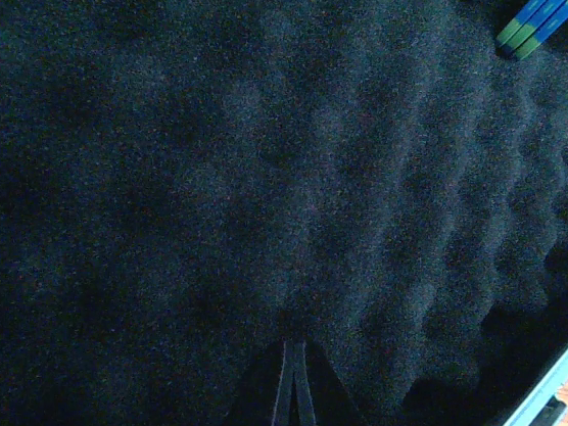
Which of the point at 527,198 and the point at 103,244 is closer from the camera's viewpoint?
the point at 103,244

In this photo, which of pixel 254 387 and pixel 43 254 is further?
pixel 43 254

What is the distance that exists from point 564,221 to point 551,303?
0.033m

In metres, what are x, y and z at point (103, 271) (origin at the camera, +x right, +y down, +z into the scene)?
(-0.042, 0.014, 0.094)

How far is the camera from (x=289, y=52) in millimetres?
115

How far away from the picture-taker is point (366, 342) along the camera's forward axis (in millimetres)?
115

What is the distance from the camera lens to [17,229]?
3.52 inches

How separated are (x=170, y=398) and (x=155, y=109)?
7.1 cm

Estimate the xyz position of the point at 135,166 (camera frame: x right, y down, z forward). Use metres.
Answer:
(-0.036, -0.012, 0.099)

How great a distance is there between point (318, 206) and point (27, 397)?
0.083m

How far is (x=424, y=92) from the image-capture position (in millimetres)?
129

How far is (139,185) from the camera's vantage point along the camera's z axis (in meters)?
0.099

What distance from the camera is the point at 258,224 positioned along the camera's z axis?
0.108m

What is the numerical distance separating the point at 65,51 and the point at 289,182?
0.206 ft

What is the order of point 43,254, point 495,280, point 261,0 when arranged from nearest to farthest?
point 43,254 → point 261,0 → point 495,280

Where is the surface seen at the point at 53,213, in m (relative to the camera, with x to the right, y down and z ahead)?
(-0.053, 0.000, 0.092)

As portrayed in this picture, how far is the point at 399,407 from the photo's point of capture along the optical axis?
0.116 m

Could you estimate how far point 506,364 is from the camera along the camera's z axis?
0.128 m

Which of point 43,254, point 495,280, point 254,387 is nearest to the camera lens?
point 254,387

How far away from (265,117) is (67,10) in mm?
53

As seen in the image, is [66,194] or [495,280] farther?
[495,280]

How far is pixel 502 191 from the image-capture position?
14.0 cm
